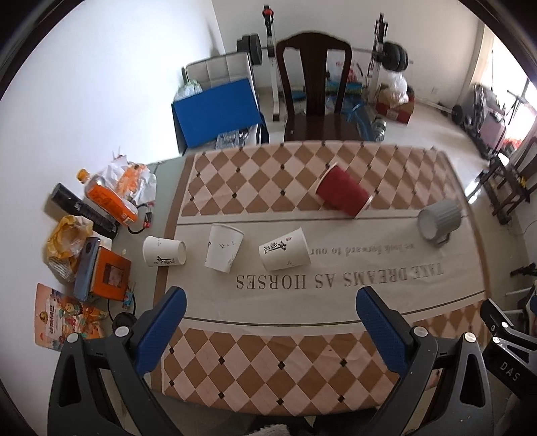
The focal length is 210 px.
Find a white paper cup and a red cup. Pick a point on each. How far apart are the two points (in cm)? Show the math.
White paper cup: at (224, 238), depth ≈ 40.2 cm
Red cup: at (338, 188), depth ≈ 41.7 cm
Difference in the image plane ≈ 25.7 cm
Depth difference = 41.7 - 40.2 = 1.5 cm
Total distance = sqrt(difference in the image plane^2 + depth difference^2) = sqrt(25.7^2 + 1.5^2) = 25.7 cm
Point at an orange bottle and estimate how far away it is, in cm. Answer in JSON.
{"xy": [124, 211], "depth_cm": 47.3}
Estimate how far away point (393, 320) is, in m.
0.077
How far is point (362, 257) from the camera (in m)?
0.414
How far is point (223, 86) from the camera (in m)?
0.918
